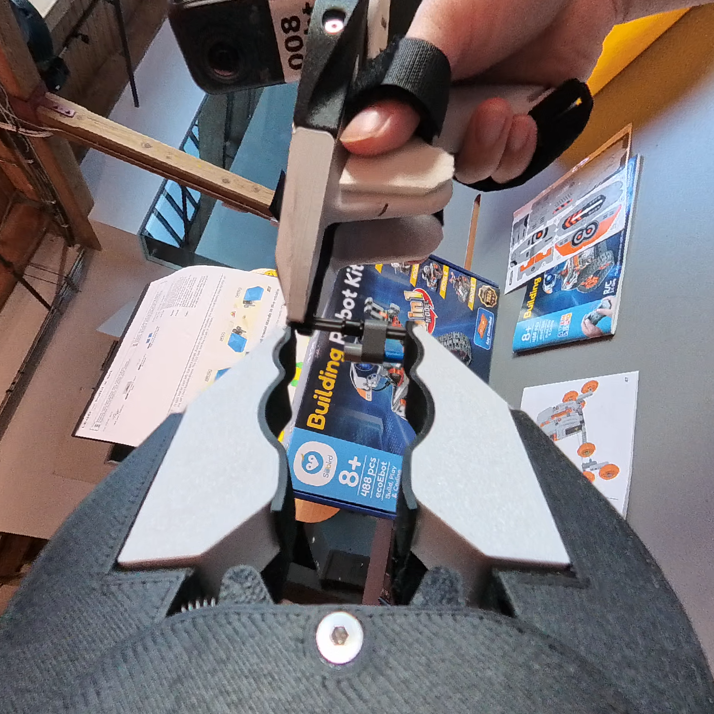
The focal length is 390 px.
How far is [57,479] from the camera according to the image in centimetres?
379.1

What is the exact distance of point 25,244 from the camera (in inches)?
145.15

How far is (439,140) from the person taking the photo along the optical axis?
0.167 metres

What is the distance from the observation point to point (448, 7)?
13.8 centimetres

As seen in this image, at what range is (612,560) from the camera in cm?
6.2

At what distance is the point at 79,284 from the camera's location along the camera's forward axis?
14.084ft

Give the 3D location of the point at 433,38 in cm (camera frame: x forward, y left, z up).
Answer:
(14.1, -2.7, 11.2)

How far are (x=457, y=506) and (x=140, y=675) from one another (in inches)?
2.04

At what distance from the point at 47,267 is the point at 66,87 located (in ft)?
5.857

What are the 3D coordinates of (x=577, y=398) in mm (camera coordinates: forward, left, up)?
(360, -202, -38)

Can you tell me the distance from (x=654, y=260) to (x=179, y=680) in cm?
41.5

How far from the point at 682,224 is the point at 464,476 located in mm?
368

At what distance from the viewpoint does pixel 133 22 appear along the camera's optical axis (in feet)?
15.110

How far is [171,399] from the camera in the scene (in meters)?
0.521

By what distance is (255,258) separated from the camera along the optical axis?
4.458 metres

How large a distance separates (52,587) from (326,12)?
0.174 metres

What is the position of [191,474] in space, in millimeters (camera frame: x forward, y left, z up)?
(76, 33, -23)
